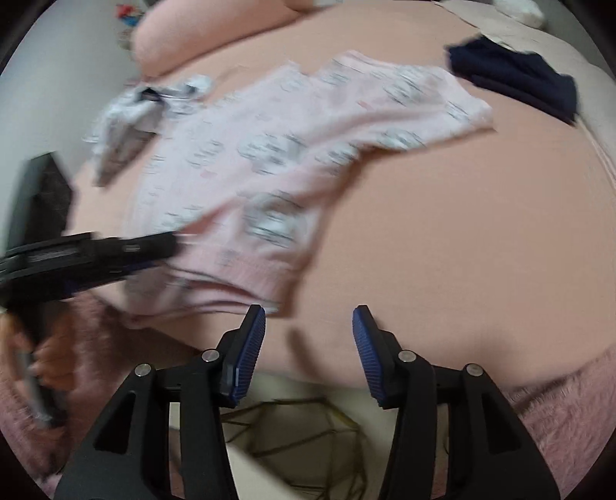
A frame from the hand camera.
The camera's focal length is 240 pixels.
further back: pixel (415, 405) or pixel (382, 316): pixel (382, 316)
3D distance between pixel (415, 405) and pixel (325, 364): 9 cm
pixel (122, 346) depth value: 26 cm
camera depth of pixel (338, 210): 18 cm
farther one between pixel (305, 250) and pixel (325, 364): pixel (305, 250)
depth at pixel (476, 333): 12 cm
